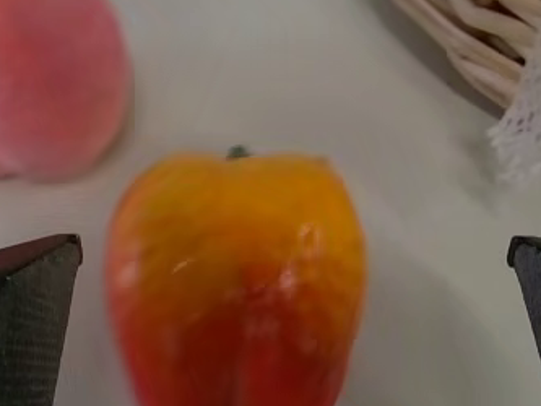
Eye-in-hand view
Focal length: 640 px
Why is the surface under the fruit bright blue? The surface isn't bright blue; it is a pale off-white or grey.
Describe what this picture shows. A shiny yellow-orange and red fruit sits on a pale surface between two dark gripper fingers, with part of a pink rounded object at the upper left and the edge of a woven basket with white lacy trim at the upper right.
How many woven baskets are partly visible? One basket
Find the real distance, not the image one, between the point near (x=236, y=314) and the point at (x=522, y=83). 10.6 centimetres
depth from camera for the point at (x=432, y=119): 19.9 centimetres
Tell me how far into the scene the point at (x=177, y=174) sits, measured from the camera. 12.9 centimetres
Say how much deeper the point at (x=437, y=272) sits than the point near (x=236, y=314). 5.1 centimetres
